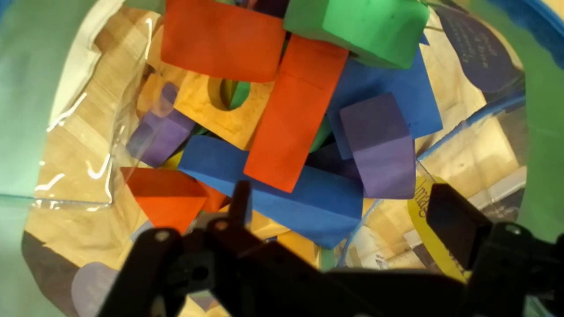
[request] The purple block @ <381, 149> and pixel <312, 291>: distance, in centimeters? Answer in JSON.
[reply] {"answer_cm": 14.3}
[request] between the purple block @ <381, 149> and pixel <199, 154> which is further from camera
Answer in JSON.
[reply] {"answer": "pixel <199, 154>"}
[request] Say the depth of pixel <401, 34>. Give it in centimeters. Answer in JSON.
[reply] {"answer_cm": 18.2}
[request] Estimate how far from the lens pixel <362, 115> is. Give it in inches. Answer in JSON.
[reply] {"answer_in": 8.4}
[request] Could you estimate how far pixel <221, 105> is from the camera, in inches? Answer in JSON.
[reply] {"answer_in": 10.1}
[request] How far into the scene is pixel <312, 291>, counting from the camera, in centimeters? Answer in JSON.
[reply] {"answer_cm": 7.7}
